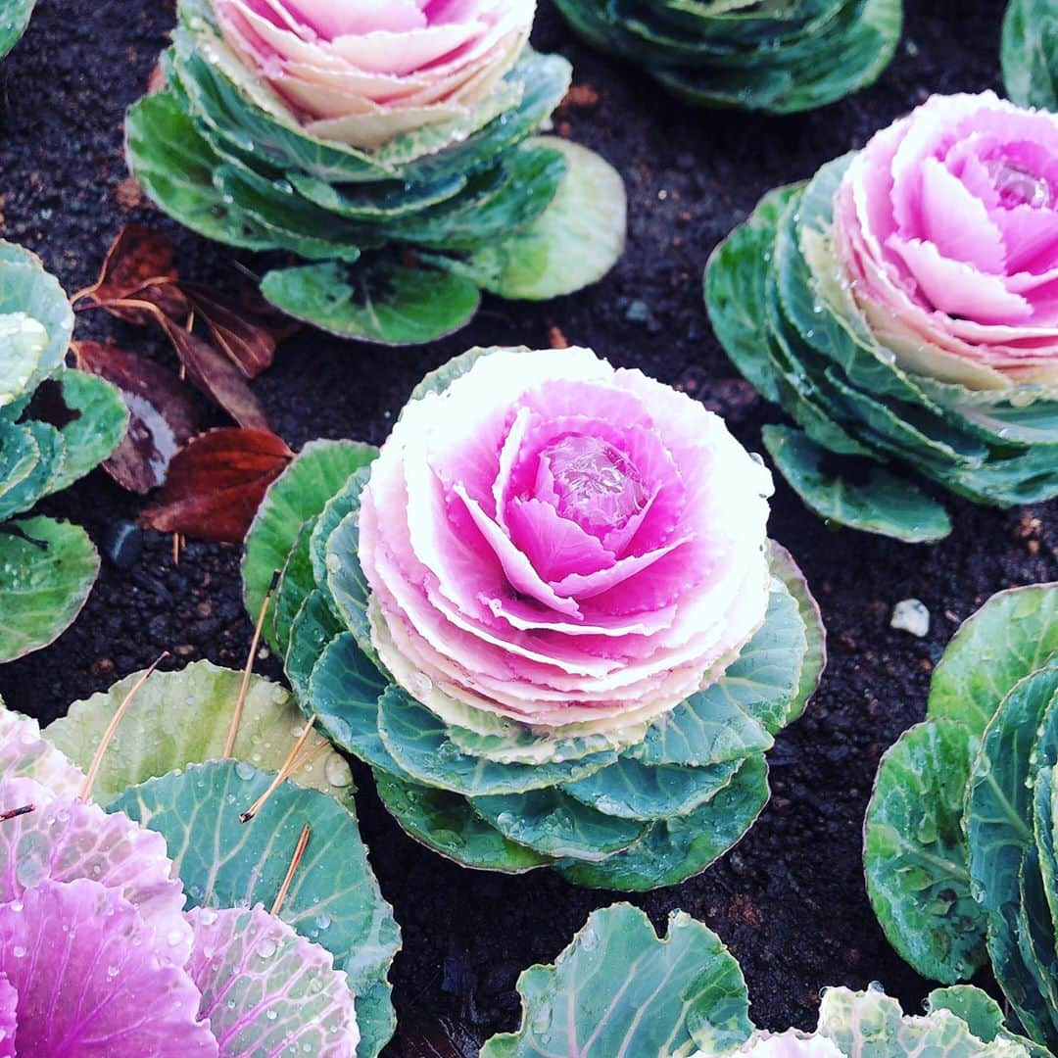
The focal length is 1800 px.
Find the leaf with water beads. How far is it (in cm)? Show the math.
Position in the image: (194, 729)
Edge pixels: (50, 725), (325, 740)
Apparent size = sqrt((325 - 50)^2 + (740 - 725)^2) = 275 px
Physical size: about 11.8 cm
Distance = focal length * physical size / apparent size = 1800 * 11.8 / 275 = 77.2 cm
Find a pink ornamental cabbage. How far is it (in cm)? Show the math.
Position in the image: (563, 545)
Edge pixels: (338, 557), (763, 542)
Apparent size = sqrt((763 - 338)^2 + (557 - 542)^2) = 425 px
Physical size: about 15.9 cm
Distance = focal length * physical size / apparent size = 1800 * 15.9 / 425 = 67.3 cm
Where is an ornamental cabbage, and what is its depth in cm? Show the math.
Position in the image: (544, 619)
Edge pixels: (312, 446), (764, 784)
Apparent size = sqrt((764 - 312)^2 + (784 - 446)^2) = 564 px
Physical size: about 21.5 cm
Distance = focal length * physical size / apparent size = 1800 * 21.5 / 564 = 68.6 cm
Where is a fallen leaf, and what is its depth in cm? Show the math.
Position in the image: (218, 484)
Edge pixels: (158, 529), (280, 438)
Apparent size = sqrt((280 - 158)^2 + (529 - 438)^2) = 152 px
Physical size: about 7.4 cm
Distance = focal length * physical size / apparent size = 1800 * 7.4 / 152 = 87.6 cm
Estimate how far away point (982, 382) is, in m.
0.829
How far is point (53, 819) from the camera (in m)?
0.630
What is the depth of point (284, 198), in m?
0.866
